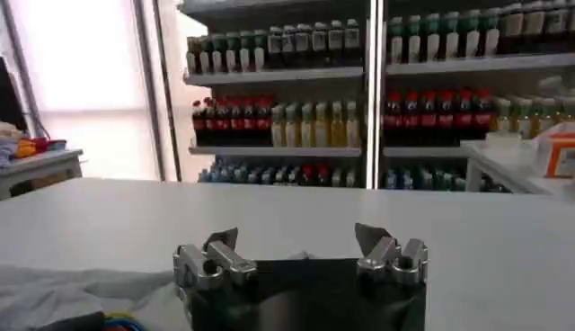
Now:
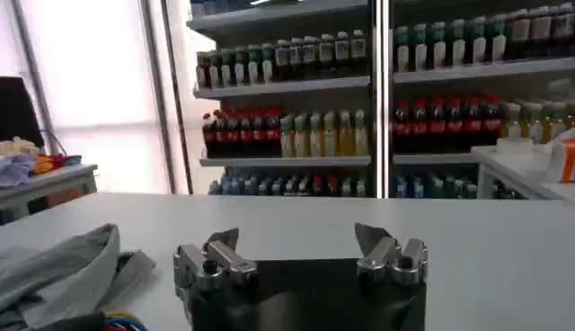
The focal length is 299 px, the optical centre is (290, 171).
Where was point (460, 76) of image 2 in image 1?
[452, 69]
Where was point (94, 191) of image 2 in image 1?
[79, 176]
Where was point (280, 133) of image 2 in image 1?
[271, 122]
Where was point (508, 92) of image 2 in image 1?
[499, 87]
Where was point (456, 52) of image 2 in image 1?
[450, 45]
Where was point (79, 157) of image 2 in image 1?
[64, 142]
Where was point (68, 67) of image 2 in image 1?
[53, 48]
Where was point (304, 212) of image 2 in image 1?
[292, 202]
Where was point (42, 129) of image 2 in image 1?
[25, 113]
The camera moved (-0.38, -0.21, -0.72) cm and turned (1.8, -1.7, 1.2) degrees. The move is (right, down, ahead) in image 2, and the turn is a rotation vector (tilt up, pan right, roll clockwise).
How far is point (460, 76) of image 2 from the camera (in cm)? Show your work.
Same point in image 1: (452, 69)
Lens distortion: small
Corrected for the turn = (452, 69) rotated by (-1.8, 1.7, -1.2) degrees = (460, 74)
Parallax in y = 74 - 76 = -2 px, too small to triangulate
Depth by eye: about 122.5 cm
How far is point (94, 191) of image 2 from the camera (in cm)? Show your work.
Same point in image 1: (79, 176)
Lens distortion: small
Corrected for the turn = (79, 176) rotated by (-1.8, 1.7, -1.2) degrees = (92, 189)
Parallax in x = 92 - 94 = -2 px, too small to triangulate
Depth by eye: about 139.3 cm
